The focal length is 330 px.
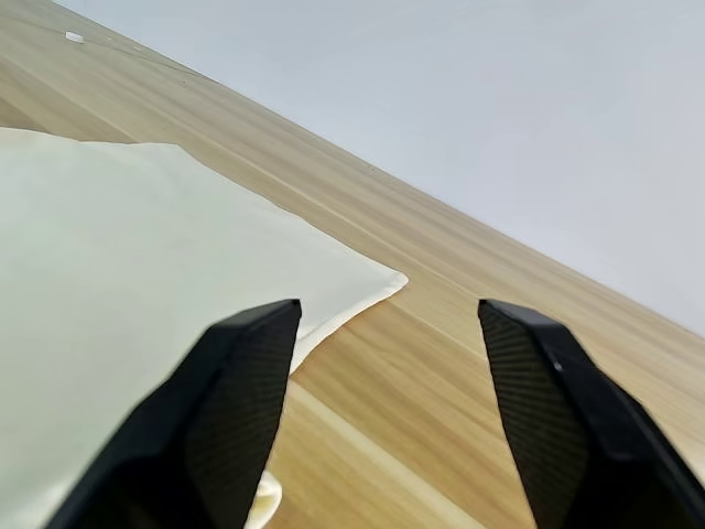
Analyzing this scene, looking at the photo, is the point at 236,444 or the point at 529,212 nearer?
the point at 236,444

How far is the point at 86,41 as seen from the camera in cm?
53.7

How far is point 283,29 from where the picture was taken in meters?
0.516

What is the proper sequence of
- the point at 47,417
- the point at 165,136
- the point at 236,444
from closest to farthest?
the point at 236,444, the point at 47,417, the point at 165,136

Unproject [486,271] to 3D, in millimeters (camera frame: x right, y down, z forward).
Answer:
(156, -14, 406)

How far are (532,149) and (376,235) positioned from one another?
0.268 meters

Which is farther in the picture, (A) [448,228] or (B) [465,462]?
(A) [448,228]

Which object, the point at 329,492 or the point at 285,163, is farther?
the point at 285,163

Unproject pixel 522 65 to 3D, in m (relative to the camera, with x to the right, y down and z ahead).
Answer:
(0.211, -0.279, 0.428)

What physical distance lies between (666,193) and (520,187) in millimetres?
170

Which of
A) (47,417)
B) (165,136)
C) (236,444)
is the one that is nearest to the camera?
(236,444)

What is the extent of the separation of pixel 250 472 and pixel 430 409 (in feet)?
0.520

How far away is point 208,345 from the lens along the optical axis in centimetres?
6.6

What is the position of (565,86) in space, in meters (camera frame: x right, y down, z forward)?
(0.261, -0.247, 0.419)

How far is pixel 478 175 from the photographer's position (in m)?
0.501

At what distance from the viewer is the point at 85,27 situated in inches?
23.11

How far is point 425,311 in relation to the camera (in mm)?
295

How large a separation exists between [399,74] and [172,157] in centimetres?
33.4

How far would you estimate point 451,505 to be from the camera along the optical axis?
0.166 meters

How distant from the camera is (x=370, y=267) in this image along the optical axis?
318 mm

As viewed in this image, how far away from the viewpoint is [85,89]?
0.405 m

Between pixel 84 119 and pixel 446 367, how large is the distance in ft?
1.422

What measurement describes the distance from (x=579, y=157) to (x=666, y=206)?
12.4cm
